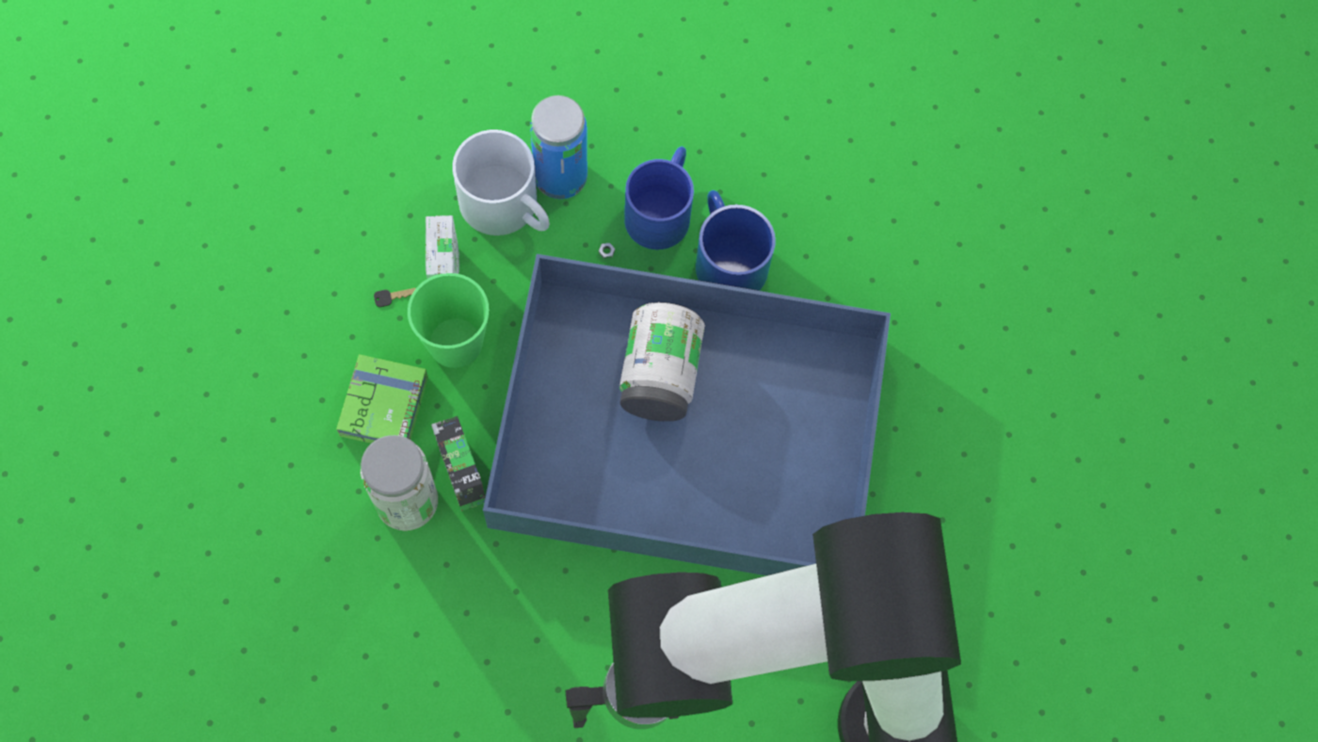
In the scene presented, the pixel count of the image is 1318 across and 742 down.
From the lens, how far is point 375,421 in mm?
1837

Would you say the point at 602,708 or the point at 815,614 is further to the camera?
the point at 602,708

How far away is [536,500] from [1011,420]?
21.50 inches

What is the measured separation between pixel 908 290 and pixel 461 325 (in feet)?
1.707

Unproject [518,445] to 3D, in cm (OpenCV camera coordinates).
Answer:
(-15.7, 8.4, 185.9)

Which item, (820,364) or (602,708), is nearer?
(602,708)

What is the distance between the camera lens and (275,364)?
1.884 m

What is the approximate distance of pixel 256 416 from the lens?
1863 mm

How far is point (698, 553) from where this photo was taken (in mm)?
1778

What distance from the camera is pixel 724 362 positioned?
1.901 m

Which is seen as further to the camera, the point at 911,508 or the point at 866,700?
the point at 911,508

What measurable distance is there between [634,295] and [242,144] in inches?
19.88

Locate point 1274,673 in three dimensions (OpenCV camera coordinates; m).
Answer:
(0.667, 0.328, 1.805)

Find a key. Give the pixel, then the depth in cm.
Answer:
(389, 297), 191.4 cm

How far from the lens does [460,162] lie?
1.909 meters

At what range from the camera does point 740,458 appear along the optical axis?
1863 mm

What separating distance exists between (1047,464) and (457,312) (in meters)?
0.690

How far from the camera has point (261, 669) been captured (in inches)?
69.62
